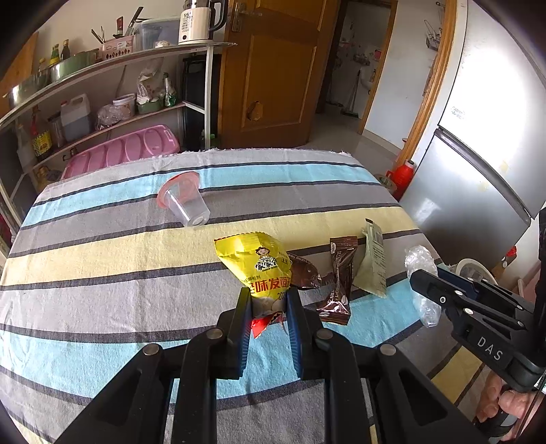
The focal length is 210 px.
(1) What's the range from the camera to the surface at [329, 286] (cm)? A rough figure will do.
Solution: 17 cm.
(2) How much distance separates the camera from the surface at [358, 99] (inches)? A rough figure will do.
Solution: 108 in from the camera.
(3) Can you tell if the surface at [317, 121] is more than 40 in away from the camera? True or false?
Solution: True
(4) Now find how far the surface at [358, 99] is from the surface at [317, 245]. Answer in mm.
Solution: ~3751 mm
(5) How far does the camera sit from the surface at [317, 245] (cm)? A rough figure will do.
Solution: The surface at [317, 245] sits about 19 cm away.
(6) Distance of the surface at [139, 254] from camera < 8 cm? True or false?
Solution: False
